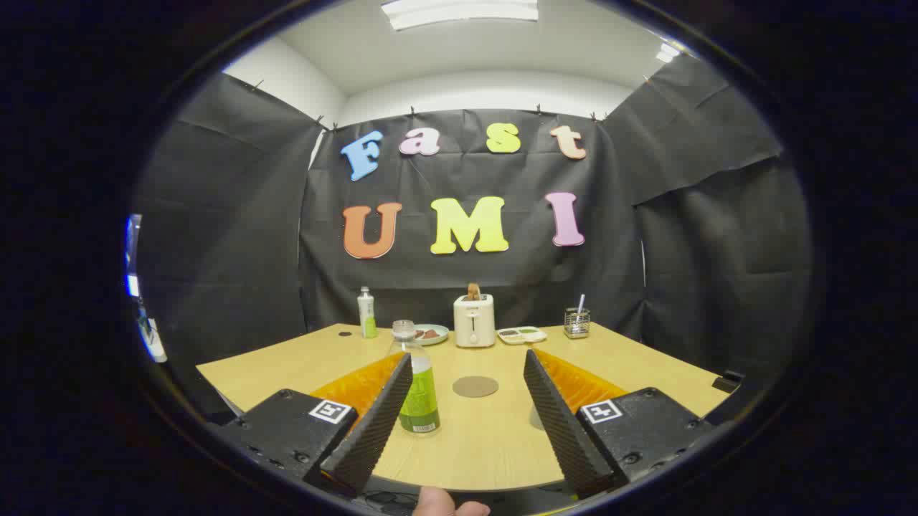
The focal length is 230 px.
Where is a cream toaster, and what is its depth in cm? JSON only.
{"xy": [474, 320], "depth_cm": 68.1}
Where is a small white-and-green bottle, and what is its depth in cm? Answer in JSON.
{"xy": [367, 314], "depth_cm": 75.1}
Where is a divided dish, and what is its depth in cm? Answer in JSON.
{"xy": [523, 334], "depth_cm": 73.6}
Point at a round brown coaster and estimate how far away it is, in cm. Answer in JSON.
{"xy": [475, 386], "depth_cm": 40.7}
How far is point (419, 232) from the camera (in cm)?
102.5
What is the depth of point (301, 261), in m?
0.965
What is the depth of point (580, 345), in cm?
57.6
